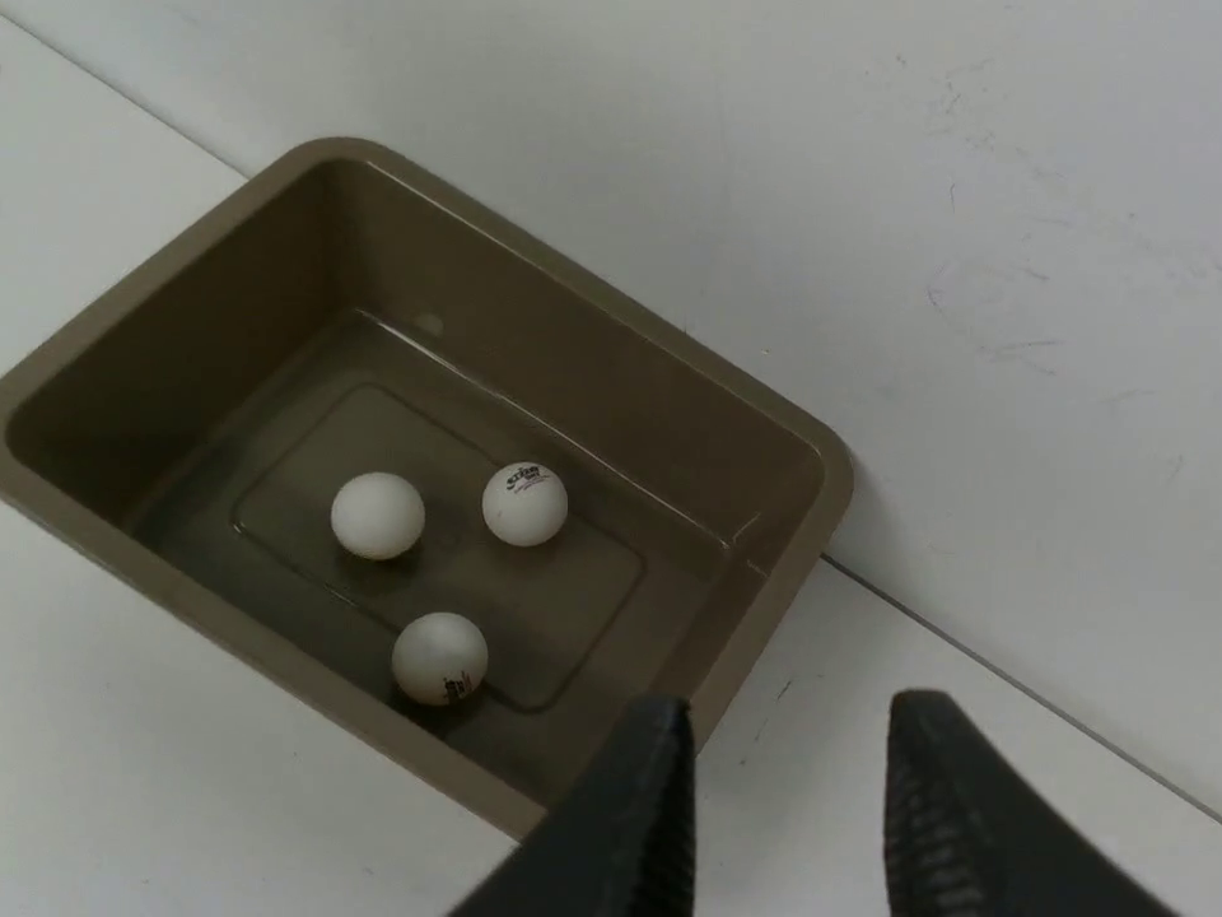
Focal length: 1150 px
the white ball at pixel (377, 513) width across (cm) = 4
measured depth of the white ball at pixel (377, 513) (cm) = 51
